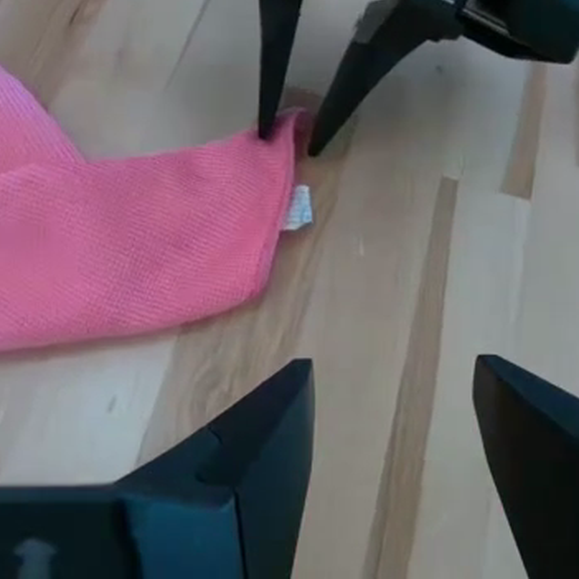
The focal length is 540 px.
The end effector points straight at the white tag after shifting 0.028 metres to the left and 0.009 metres up.
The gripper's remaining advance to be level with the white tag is 0.127 metres.
